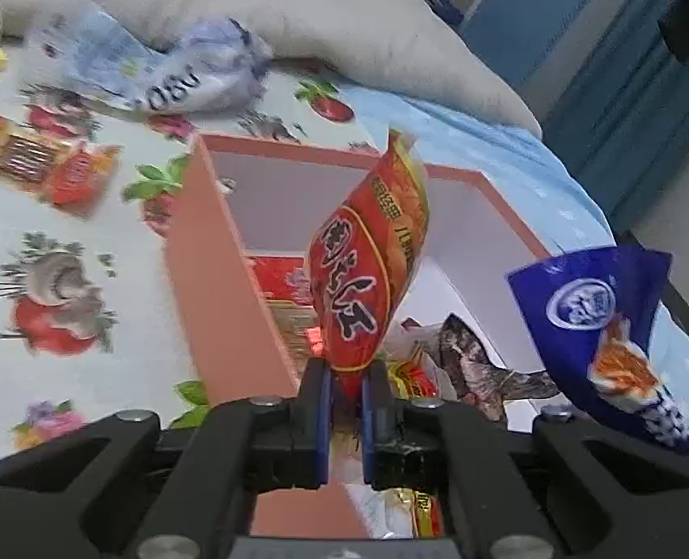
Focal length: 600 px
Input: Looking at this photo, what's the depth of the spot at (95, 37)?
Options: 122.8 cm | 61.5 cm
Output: 61.5 cm
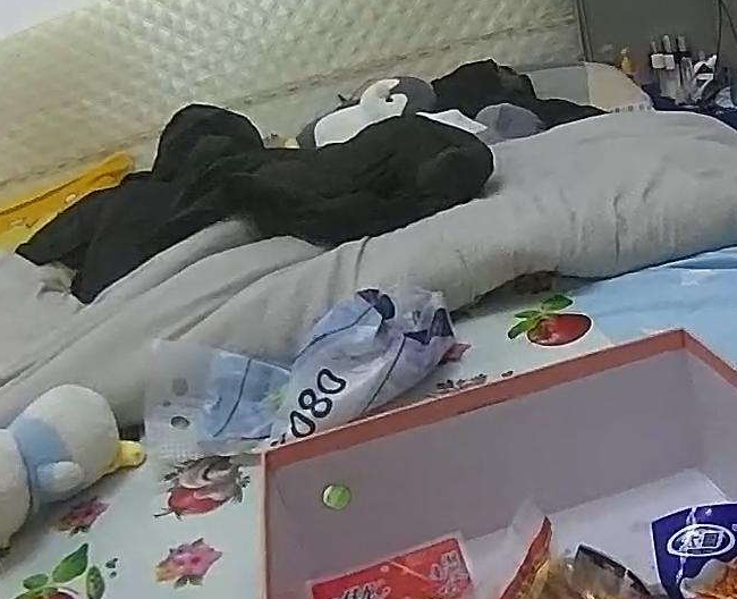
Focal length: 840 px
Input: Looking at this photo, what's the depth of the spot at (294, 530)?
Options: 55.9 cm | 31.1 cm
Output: 55.9 cm
